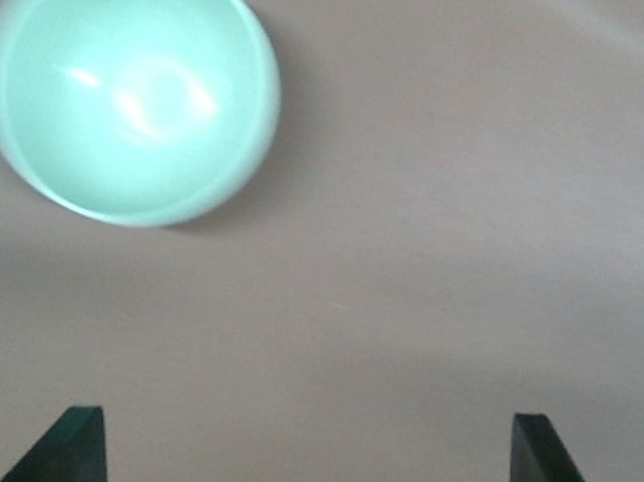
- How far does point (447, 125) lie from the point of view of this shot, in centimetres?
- 40.3 centimetres.
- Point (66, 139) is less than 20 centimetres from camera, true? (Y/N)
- N.
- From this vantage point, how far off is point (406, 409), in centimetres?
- 41.7 centimetres.
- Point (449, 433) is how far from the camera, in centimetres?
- 42.1 centimetres.
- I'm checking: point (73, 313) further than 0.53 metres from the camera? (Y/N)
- N.
